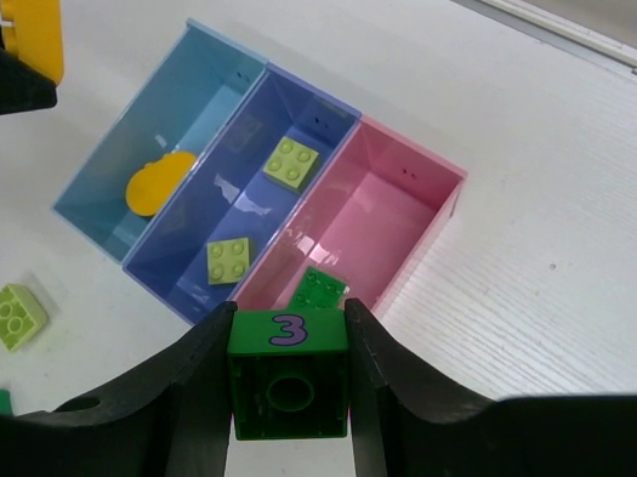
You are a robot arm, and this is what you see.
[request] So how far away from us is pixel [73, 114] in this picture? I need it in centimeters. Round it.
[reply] 43 cm
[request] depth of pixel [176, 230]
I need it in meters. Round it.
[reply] 0.33 m
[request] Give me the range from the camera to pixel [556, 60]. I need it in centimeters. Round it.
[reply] 36 cm
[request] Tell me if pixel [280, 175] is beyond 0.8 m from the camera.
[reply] Nope
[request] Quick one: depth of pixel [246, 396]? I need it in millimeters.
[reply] 123 mm
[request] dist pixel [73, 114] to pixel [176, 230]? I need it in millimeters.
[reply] 193 mm
